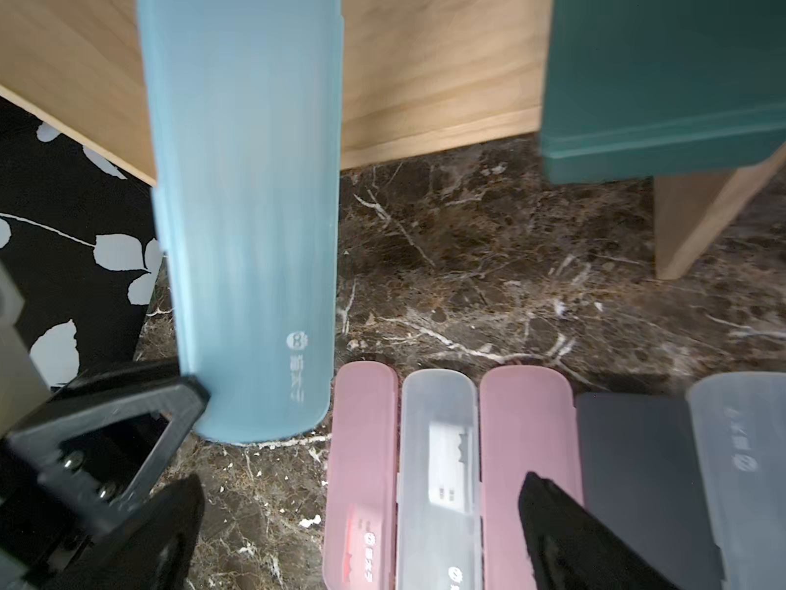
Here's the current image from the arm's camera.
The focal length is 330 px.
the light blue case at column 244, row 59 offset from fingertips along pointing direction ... 3.5 in
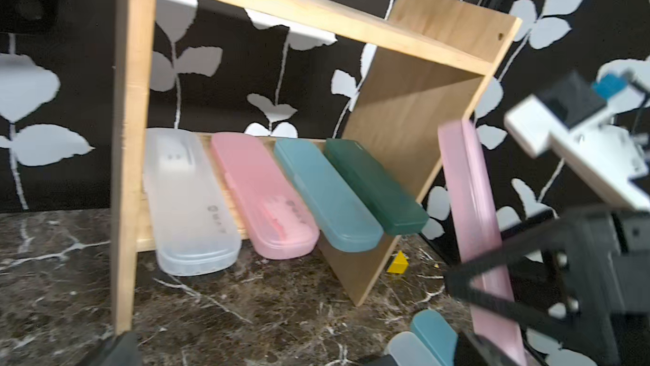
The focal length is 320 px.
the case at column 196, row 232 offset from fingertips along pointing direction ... 6.8 in
